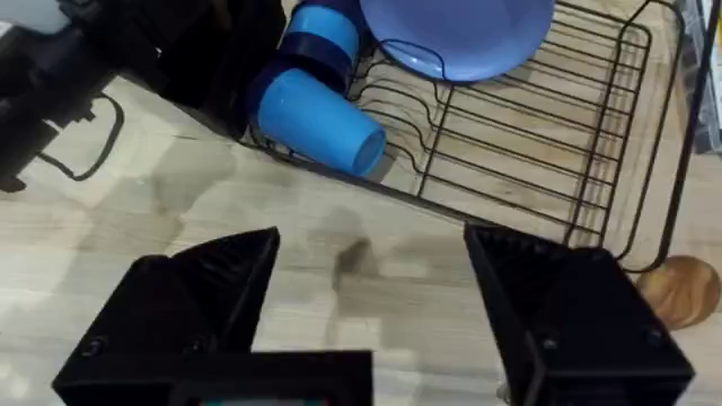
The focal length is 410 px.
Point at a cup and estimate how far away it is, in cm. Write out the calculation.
Location: (301, 113)
Opposite edges: (254, 82), (376, 163)
Size in pixels = √((376 - 254)² + (163 - 82)²) = 146 px
Real size ≈ 13.4 cm
Distance from the camera = focal length × real size / size in pixels = 410 × 13.4 / 146 = 37.6 cm
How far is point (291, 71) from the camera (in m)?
0.383
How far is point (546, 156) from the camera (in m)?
0.459
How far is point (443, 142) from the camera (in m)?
0.464
